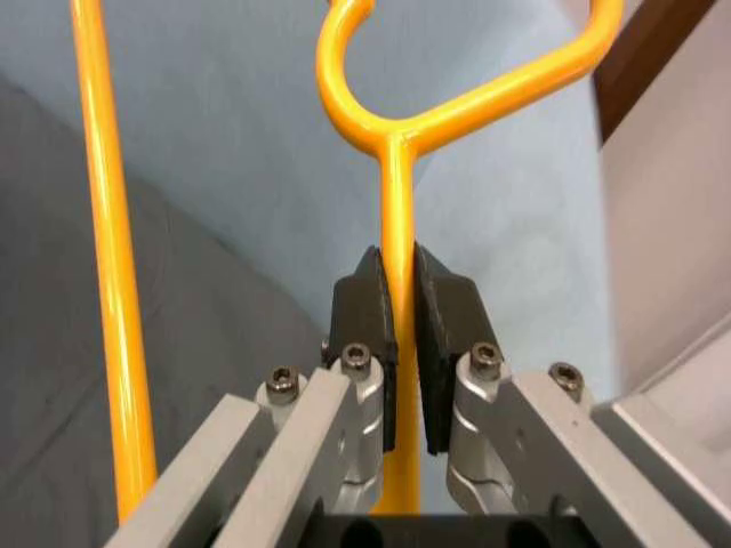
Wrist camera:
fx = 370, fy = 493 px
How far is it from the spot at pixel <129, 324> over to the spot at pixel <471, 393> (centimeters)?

9.9

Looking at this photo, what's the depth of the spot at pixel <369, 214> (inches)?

17.0

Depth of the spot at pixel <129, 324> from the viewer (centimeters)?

11.1

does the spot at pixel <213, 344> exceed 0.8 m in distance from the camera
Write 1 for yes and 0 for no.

0

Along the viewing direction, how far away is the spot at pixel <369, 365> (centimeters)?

8.6

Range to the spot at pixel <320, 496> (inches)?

2.6

